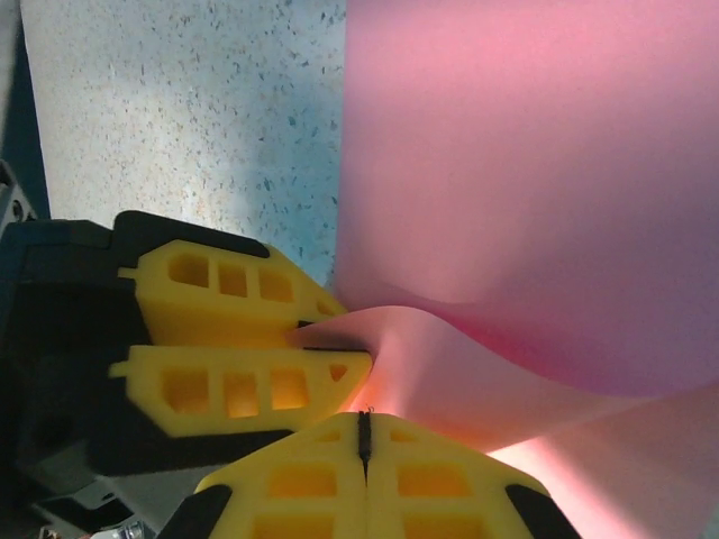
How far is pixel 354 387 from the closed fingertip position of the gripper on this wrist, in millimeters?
20

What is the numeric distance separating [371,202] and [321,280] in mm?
35

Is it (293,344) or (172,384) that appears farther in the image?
(293,344)

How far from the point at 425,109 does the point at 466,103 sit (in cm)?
1.1

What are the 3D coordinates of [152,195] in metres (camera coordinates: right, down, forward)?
(-0.121, -0.045, 0.254)

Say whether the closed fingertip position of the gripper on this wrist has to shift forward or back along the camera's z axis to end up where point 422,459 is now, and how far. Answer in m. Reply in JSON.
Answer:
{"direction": "back", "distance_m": 0.022}

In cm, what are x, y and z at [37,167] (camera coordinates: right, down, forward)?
(-43.7, -14.4, 58.8)

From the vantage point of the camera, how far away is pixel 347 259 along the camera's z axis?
131 millimetres

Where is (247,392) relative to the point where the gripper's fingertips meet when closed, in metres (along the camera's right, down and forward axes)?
(-0.027, -0.008, 0.007)

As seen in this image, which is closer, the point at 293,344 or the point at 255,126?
the point at 293,344

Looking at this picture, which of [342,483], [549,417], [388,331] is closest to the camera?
[342,483]

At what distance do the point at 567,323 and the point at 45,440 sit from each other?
0.319 feet

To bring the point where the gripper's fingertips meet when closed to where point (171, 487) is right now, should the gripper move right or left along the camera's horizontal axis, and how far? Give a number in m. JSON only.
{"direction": "left", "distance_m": 0.037}

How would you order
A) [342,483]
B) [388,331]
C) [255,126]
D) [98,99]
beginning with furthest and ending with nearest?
[98,99] → [255,126] → [388,331] → [342,483]

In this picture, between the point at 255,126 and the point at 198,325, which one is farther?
the point at 255,126

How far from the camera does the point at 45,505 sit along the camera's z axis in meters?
0.092

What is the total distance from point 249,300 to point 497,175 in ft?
0.214

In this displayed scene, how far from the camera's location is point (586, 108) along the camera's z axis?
0.076 m

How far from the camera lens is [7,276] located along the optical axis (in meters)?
0.088

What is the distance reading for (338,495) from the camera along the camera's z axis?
2.40 inches

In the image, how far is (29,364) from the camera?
8.9 cm

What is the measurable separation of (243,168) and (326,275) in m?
0.061

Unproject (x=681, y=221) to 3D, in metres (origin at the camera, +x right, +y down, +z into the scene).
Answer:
(0.050, -0.008, 0.069)

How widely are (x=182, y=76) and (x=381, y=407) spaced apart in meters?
0.170

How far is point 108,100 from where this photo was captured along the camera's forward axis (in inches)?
11.47

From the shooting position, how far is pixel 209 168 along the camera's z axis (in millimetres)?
191

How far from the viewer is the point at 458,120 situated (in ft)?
0.313
